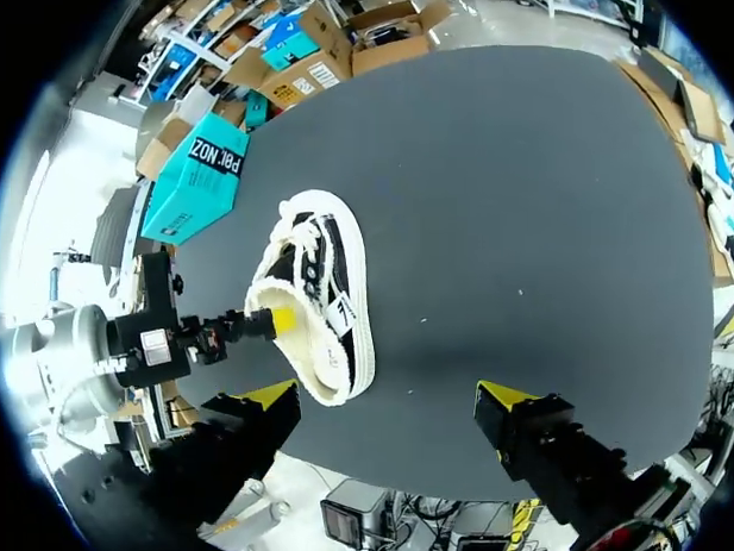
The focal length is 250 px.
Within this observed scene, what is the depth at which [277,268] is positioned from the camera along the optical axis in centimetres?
24.1

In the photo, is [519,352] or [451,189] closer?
[519,352]

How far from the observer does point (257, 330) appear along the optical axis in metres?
0.210

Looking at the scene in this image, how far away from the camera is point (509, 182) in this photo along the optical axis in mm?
235

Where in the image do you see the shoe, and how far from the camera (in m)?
(319, 288), 0.239 m

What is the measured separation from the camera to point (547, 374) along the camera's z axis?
7.37 inches

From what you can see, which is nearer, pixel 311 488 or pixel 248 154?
pixel 248 154

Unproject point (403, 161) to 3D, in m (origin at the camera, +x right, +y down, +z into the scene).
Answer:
(0.046, -0.150, 0.301)

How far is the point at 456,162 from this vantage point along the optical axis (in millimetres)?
268

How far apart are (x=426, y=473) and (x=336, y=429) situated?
0.429ft

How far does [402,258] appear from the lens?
280 mm

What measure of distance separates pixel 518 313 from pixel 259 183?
48.4 centimetres

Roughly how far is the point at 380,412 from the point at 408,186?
0.899 feet

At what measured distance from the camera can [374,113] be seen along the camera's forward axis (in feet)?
1.124

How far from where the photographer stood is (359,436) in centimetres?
26.7

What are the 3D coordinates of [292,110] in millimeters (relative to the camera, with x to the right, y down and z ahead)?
(-176, -377, 461)

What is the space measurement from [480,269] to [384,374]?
155mm

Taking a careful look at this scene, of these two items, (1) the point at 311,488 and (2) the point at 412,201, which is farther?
(1) the point at 311,488
